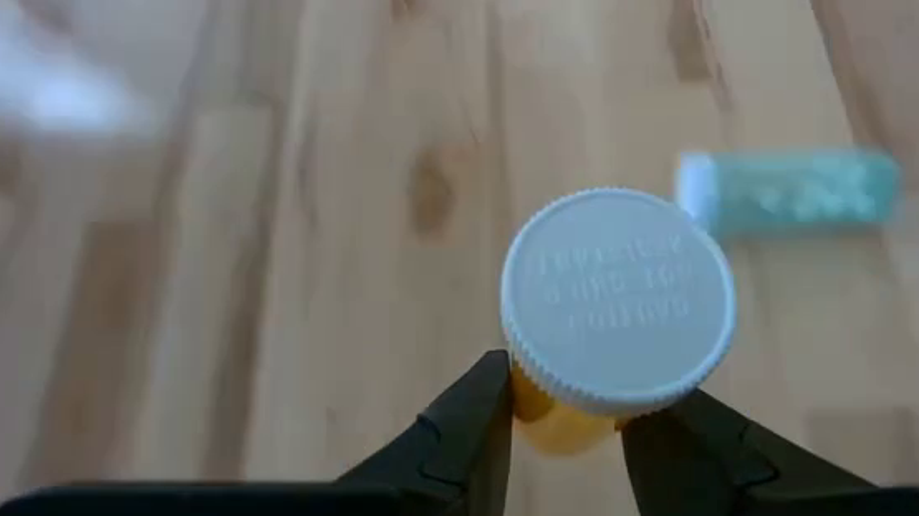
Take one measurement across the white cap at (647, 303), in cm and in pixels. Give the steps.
Actual span ~ 2.8 cm
Edges: (500, 303), (734, 303)
Span in pixels = 734 - 500 = 234 px
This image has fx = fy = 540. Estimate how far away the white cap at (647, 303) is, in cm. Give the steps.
Distance = focal length * actual span / span in pixels = 540 * 2.8 / 234 = 6.5 cm
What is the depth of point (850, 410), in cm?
15.9
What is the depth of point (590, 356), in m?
0.061
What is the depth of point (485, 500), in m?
0.068
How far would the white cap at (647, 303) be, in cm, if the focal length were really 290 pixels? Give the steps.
Distance = focal length * actual span / span in pixels = 290 * 2.8 / 234 = 3.5 cm
